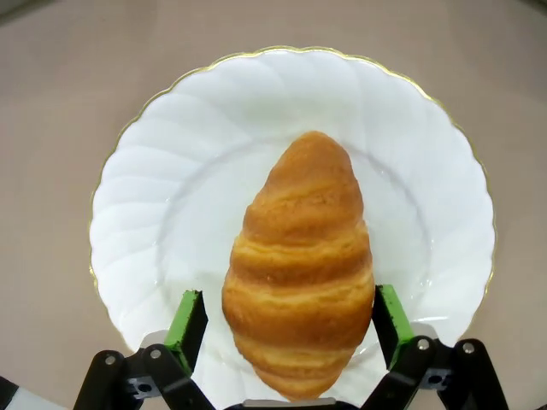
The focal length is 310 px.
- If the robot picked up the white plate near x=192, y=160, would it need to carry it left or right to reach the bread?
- right
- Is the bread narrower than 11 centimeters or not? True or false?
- true
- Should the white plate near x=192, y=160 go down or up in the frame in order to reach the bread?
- down
